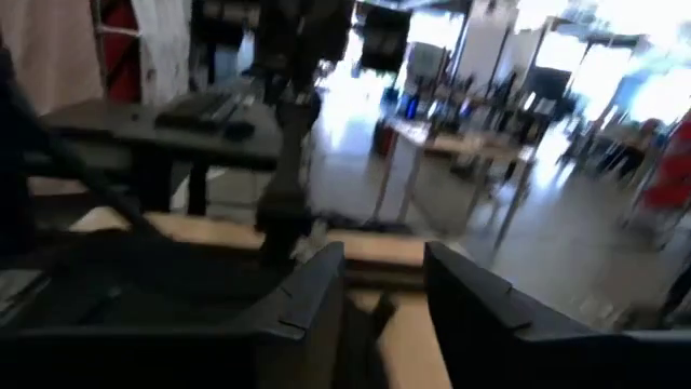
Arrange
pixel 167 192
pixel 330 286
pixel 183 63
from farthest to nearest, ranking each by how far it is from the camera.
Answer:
pixel 183 63 → pixel 167 192 → pixel 330 286

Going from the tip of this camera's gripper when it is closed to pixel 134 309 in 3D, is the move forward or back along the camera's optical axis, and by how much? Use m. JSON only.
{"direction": "forward", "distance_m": 0.246}

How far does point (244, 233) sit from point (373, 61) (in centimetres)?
42.5

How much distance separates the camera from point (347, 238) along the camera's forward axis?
0.701 meters

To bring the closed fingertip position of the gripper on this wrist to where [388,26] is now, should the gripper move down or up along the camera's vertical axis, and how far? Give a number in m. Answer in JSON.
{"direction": "up", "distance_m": 0.169}

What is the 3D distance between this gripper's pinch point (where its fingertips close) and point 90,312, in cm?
34.6

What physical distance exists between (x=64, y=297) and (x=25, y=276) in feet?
0.140

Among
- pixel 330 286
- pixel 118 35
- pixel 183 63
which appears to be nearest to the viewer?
pixel 330 286

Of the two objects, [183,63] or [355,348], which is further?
[183,63]

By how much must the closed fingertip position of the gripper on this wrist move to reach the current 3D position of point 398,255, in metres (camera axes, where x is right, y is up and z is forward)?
(0.090, -0.095, 0.563)

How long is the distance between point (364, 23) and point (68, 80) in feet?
5.693

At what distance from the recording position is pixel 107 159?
74.4 centimetres

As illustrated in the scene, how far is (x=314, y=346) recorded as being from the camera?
0.208ft

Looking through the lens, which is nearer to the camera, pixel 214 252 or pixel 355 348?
pixel 355 348

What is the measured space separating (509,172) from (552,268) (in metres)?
2.020

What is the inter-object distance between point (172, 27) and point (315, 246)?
6.454 ft

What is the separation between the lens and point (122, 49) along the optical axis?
1.572m

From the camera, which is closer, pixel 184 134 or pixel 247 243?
pixel 247 243

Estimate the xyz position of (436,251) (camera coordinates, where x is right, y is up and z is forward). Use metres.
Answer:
(0.025, -0.015, 0.096)

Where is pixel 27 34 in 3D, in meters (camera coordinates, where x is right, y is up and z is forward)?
(-1.280, 0.650, 1.397)

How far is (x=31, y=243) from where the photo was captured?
0.464 meters

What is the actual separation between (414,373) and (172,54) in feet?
6.895

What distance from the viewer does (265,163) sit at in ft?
2.541

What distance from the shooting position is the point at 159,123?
80.0 cm

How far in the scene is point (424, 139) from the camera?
278.8 cm

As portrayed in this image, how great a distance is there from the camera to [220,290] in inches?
16.18

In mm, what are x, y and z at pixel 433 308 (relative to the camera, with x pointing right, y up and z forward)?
(23, -30, 94)
